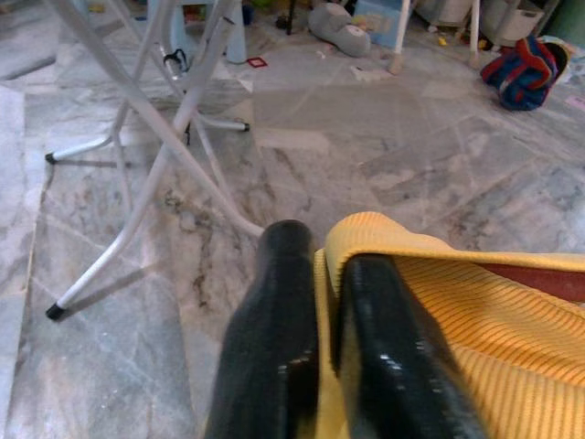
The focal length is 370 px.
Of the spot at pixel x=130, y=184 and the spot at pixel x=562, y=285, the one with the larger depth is the spot at pixel x=130, y=184.
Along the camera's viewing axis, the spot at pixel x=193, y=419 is 68.7 cm out.
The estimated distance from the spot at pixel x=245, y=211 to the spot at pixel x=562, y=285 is 95.1 cm.
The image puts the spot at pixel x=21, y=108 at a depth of 113.8 cm.
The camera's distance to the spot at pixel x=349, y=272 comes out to 7.2 cm.
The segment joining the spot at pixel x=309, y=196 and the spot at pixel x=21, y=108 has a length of 93.1 cm.
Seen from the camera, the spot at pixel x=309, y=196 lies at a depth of 110.0 cm.
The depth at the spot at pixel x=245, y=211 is 101.9 cm.
